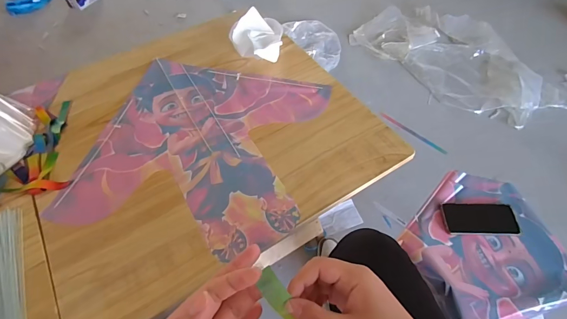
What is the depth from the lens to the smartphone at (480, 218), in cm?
76.5
